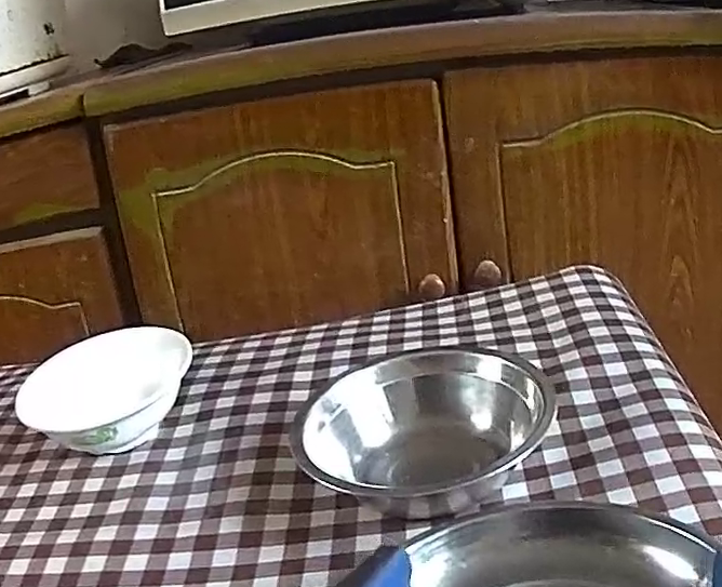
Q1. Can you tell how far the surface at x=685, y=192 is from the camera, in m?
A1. Approximately 0.784 m

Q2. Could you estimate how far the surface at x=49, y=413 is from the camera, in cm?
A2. Approximately 61.2 cm

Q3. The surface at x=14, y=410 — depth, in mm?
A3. Approximately 704 mm

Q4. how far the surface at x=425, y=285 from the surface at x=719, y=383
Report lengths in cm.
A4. Approximately 35.8 cm

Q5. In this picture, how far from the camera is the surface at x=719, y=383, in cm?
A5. Approximately 85.8 cm

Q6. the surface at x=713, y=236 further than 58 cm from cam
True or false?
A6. True

